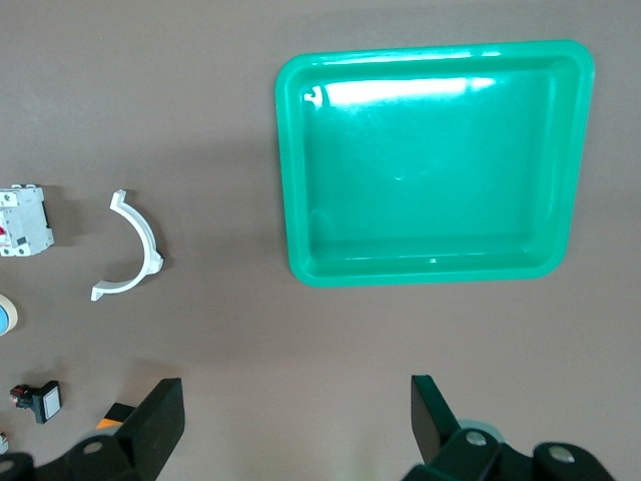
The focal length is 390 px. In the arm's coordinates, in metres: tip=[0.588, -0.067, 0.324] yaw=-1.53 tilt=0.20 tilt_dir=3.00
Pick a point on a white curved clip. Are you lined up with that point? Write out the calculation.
White curved clip: at (152, 263)
Where the gripper would land: (320, 209)
Error right in the picture ≈ -0.210 m
Error up in the picture ≈ -0.063 m
Picture right, in the arm's axes = (cos(yaw), sin(yaw)) = (cos(-1.53), sin(-1.53)) = (0.041, -0.999)
Picture up, in the arm's axes = (-sin(yaw), cos(yaw)) = (0.999, 0.041)
Move = error right × picture right + error up × picture up = -0.210 × (0.041, -0.999) + (-0.063) × (0.999, 0.041) = (-0.072, 0.207) m
Goal = tip + move = (0.588, -0.067) + (-0.072, 0.207) = (0.516, 0.140) m
Distance to move = √((-0.072)² + 0.207²) = 0.219 m
Lined up (within 0.02 m)? 0.219 ≥ 0.02, so no
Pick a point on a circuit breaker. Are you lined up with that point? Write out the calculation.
Circuit breaker: at (25, 232)
Where the gripper would land: (320, 209)
Error right in the picture ≈ -0.343 m
Error up in the picture ≈ -0.016 m
Picture right, in the arm's axes = (cos(yaw), sin(yaw)) = (cos(-1.53), sin(-1.53)) = (0.041, -0.999)
Picture up, in the arm's axes = (-sin(yaw), cos(yaw)) = (0.999, 0.041)
Move = error right × picture right + error up × picture up = -0.343 × (0.041, -0.999) + (-0.016) × (0.999, 0.041) = (-0.030, 0.342) m
Goal = tip + move = (0.588, -0.067) + (-0.030, 0.342) = (0.558, 0.275) m
Distance to move = √((-0.030)² + 0.342²) = 0.343 m
Lined up (within 0.02 m)? 0.343 ≥ 0.02, so no
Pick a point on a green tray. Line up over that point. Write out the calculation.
Green tray: at (431, 160)
Where the gripper would land: (320, 209)
Error right in the picture ≈ 0.130 m
Error up in the picture ≈ 0.058 m
Picture right, in the arm's axes = (cos(yaw), sin(yaw)) = (cos(-1.53), sin(-1.53)) = (0.041, -0.999)
Picture up, in the arm's axes = (-sin(yaw), cos(yaw)) = (0.999, 0.041)
Move = error right × picture right + error up × picture up = 0.130 × (0.041, -0.999) + 0.058 × (0.999, 0.041) = (0.063, -0.127) m
Goal = tip + move = (0.588, -0.067) + (0.063, -0.127) = (0.651, -0.194) m
Distance to move = √(0.063² + (-0.127)²) = 0.142 m
Lined up to begin with (within 0.02 m)? 0.142 ≥ 0.02, so no
